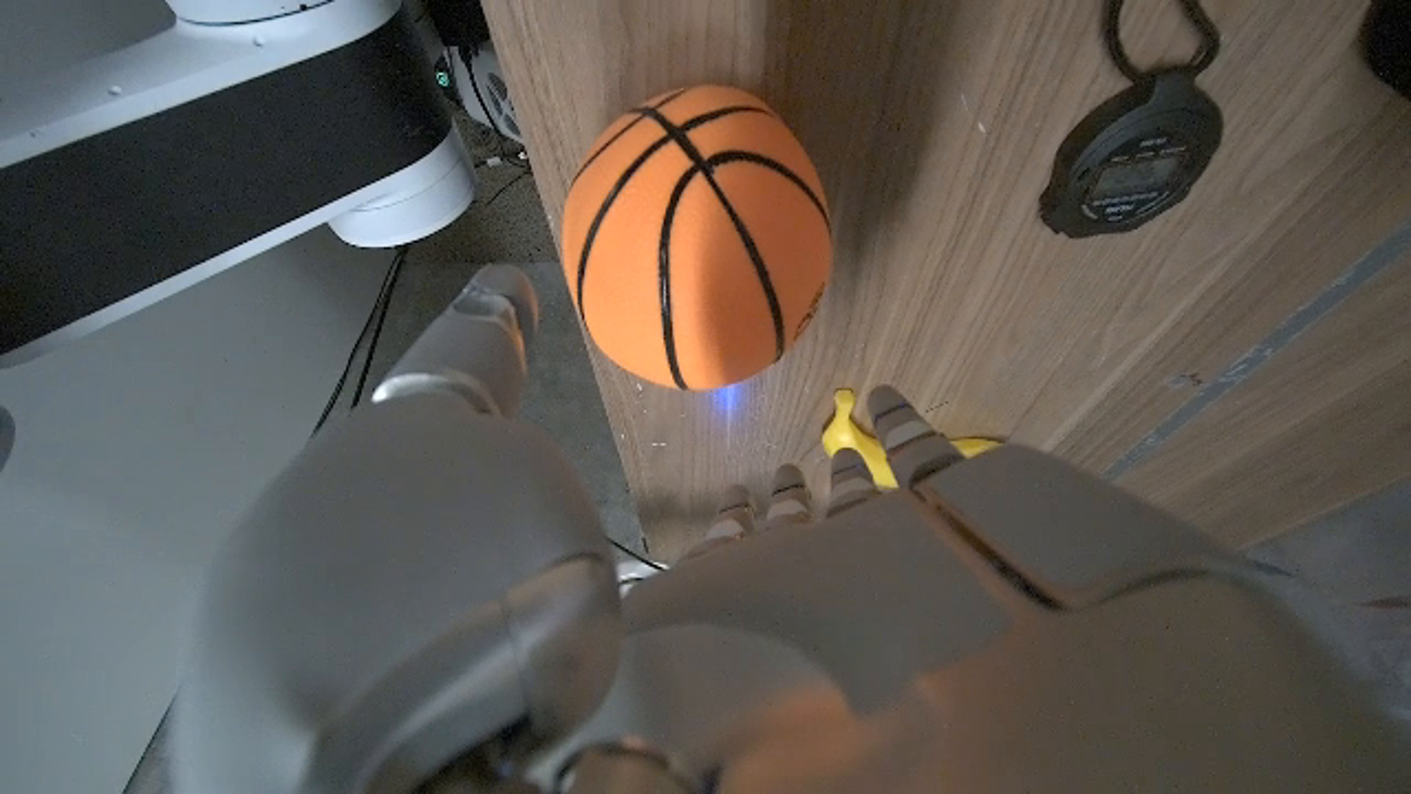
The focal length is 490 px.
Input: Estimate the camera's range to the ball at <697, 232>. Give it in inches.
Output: 6.7 in.
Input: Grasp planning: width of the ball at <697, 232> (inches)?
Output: 4.1 in.
